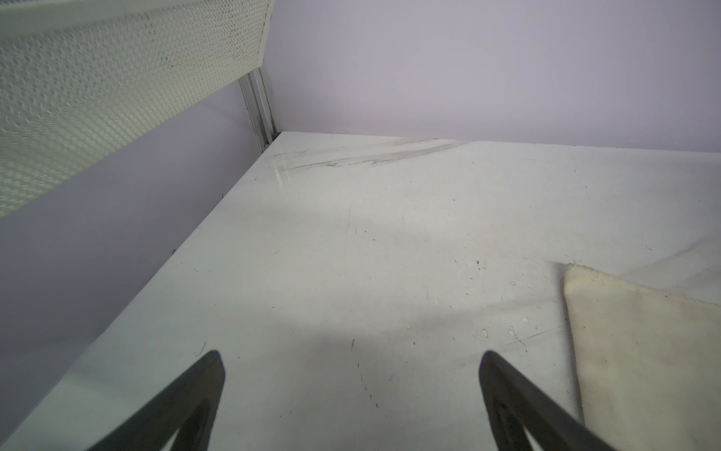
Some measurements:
* **the pale cloth @ x=647, y=334 left/right from fingers (cm; use signs: + is right):** 19.6
* **remaining stroke from the fingertips to the pale cloth @ x=647, y=334 (cm):** 5.5
